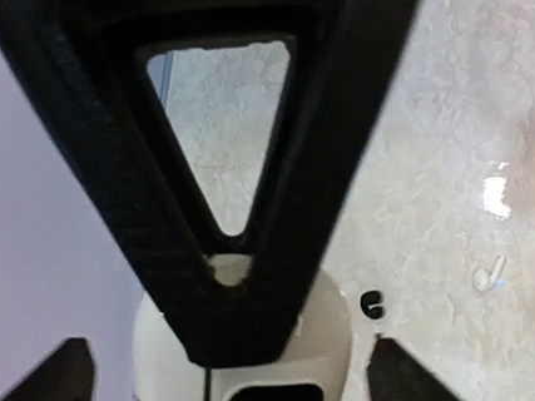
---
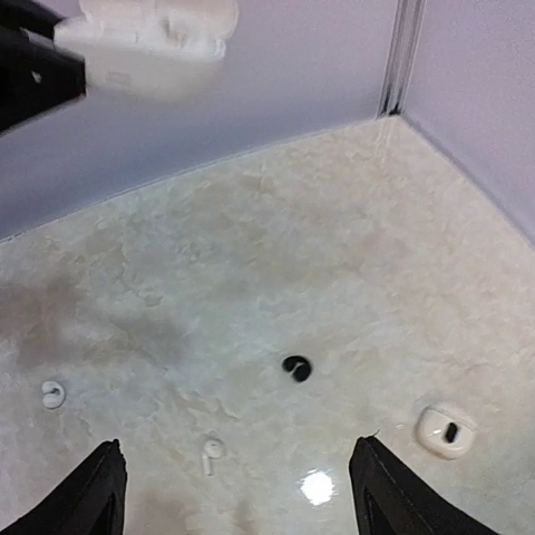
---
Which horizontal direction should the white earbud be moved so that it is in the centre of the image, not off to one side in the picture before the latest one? left
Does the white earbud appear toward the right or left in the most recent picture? left
